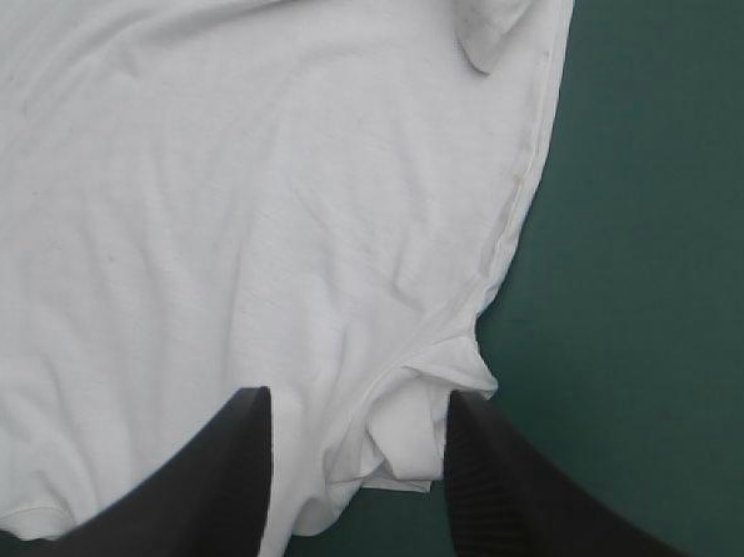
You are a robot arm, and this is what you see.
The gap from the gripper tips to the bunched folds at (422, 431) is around twenty-three centimetres.
